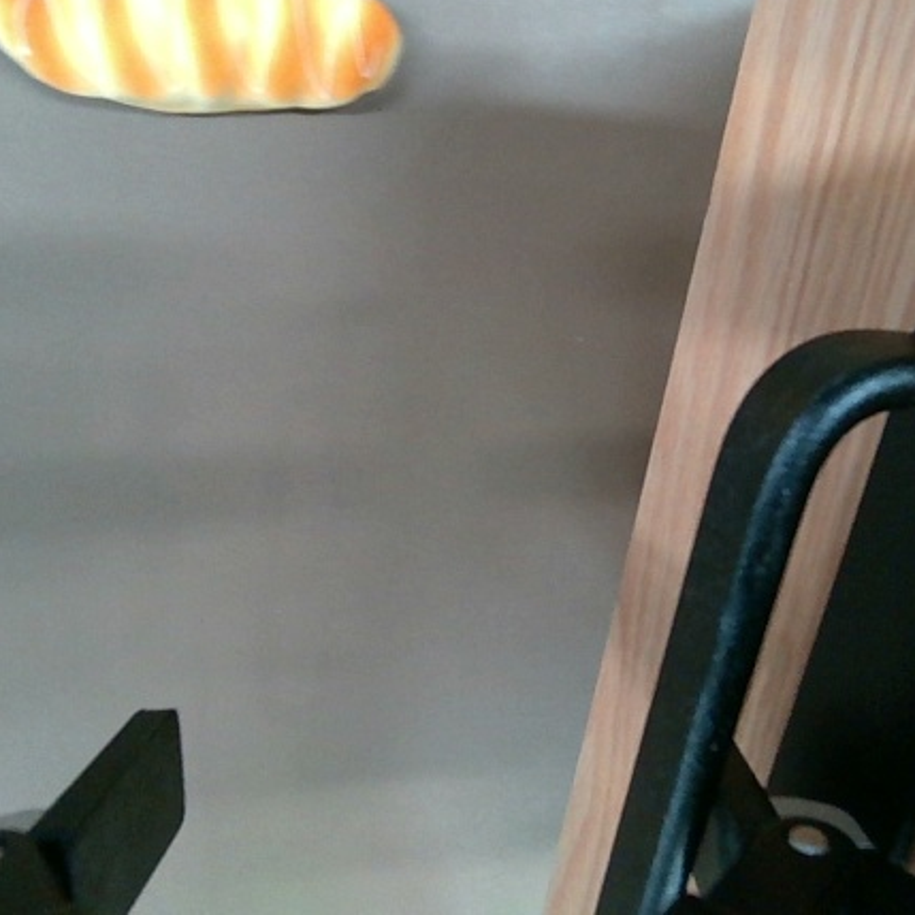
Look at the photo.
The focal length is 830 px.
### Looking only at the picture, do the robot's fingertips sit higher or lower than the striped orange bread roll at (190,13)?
lower

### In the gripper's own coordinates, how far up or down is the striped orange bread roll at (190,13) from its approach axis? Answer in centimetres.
up 16.4

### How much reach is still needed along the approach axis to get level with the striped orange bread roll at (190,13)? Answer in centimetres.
13.7

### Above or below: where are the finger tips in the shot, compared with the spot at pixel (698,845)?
above

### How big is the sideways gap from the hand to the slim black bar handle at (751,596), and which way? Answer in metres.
right 0.045

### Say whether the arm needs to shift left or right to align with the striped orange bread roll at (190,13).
left

